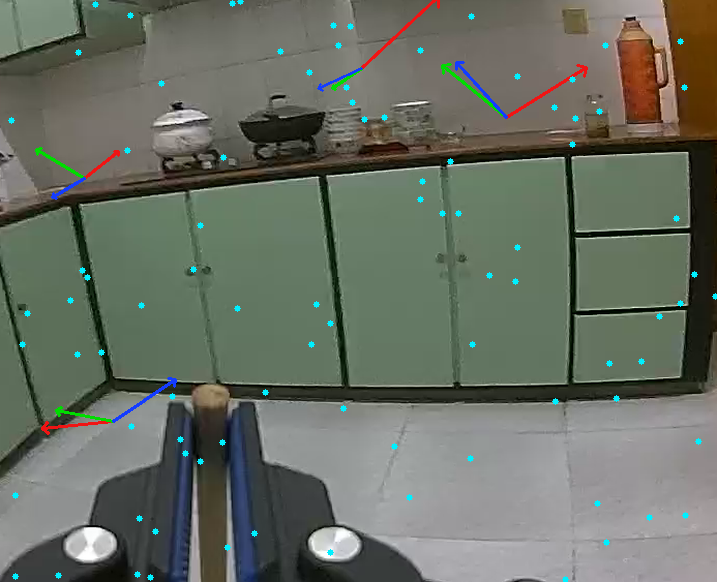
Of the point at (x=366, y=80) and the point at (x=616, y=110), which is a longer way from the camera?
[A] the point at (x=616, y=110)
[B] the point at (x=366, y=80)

B

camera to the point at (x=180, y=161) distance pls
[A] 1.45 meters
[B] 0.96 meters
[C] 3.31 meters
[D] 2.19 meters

D

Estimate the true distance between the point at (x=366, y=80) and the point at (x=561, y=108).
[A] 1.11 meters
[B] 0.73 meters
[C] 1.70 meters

B

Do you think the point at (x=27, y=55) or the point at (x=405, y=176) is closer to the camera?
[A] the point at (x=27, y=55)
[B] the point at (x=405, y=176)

B

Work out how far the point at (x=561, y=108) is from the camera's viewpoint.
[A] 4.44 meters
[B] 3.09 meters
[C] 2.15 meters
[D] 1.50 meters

C

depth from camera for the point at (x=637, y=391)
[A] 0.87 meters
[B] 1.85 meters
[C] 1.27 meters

B

